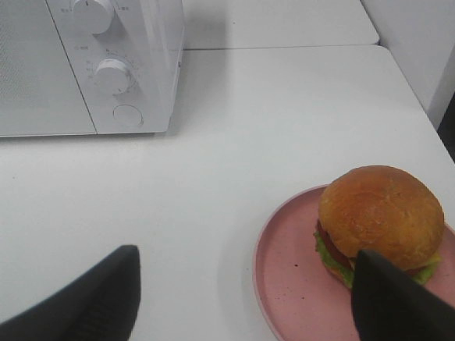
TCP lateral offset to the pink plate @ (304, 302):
Right by 5.3 cm.
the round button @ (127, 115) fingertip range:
40.9 cm.
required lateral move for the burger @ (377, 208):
Right.
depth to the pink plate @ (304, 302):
35.5 cm.
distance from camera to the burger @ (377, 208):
30.6 cm.
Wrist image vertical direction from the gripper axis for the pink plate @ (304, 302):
Down.
